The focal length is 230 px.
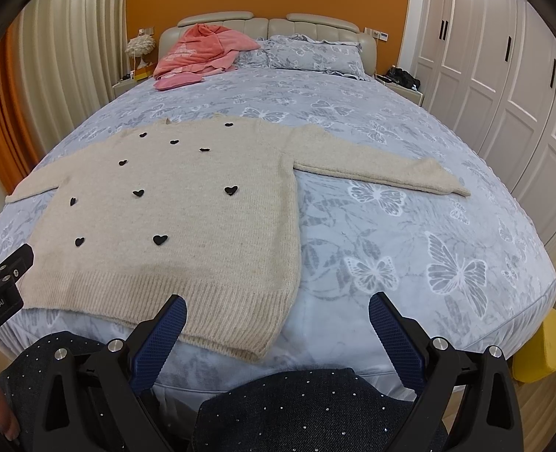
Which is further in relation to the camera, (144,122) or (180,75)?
(180,75)

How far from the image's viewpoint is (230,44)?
3.773 ft

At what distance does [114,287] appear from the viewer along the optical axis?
21.4 cm

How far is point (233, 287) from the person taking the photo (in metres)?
0.230

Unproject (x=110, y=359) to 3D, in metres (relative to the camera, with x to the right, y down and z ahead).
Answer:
(-0.058, 0.045, 0.052)

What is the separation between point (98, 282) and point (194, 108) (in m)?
0.614

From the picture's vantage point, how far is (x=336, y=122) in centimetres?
58.9

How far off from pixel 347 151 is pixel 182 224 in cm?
35.4

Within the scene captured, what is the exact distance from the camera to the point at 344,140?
489 mm

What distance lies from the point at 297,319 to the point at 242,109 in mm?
605

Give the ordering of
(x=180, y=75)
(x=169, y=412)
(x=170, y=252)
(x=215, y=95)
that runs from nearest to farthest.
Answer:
(x=169, y=412), (x=170, y=252), (x=215, y=95), (x=180, y=75)

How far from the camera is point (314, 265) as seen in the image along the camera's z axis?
26.6cm

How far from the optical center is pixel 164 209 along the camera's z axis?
30.2 cm

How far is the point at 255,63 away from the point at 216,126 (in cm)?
110.0

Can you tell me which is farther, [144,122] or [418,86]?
[418,86]

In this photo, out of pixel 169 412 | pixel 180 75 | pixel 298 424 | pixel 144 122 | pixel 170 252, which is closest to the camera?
pixel 298 424

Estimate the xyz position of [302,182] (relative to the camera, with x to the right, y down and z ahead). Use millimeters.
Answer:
(40, -71, 371)

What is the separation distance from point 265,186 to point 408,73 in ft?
8.106

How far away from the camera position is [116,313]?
0.196 meters

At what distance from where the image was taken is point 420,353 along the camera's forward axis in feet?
0.198

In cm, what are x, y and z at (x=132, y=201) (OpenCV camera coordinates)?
(-23.3, -4.1, 31.2)

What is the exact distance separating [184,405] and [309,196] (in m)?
0.325

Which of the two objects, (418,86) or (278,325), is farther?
(418,86)
